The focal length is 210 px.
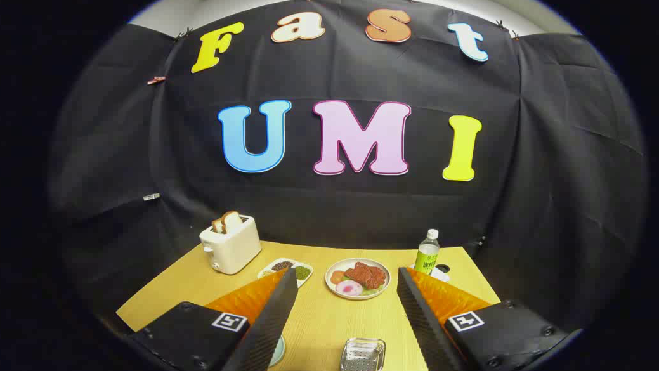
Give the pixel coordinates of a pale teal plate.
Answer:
[280,351]

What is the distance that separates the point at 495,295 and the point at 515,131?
0.773 metres

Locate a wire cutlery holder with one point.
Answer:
[362,357]

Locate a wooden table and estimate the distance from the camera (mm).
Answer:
(321, 321), 423 mm

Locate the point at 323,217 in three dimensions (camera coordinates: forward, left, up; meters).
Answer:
(0.830, 0.025, -0.146)

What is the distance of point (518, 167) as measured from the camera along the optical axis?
2.080 feet

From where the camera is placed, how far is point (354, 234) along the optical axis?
33.00 inches

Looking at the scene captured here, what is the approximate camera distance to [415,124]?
675 mm

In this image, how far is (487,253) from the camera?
0.787 meters

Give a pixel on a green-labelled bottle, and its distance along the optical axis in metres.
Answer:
[427,250], 0.481 metres

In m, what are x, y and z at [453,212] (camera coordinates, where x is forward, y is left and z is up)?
(0.759, -0.518, -0.131)

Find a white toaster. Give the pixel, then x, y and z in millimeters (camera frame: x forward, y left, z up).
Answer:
(230, 245), at (611, 334, -224)

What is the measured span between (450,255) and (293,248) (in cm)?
63.5

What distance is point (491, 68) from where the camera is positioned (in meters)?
0.534

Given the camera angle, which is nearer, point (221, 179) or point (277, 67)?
point (277, 67)

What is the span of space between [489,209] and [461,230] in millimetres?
176

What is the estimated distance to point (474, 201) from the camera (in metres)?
0.733

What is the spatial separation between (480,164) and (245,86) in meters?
1.018

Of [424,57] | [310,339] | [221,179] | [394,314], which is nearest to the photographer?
[310,339]

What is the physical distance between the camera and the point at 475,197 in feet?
2.382

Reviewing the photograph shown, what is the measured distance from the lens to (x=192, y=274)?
1.926 feet

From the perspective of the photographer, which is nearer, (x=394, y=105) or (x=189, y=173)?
(x=394, y=105)
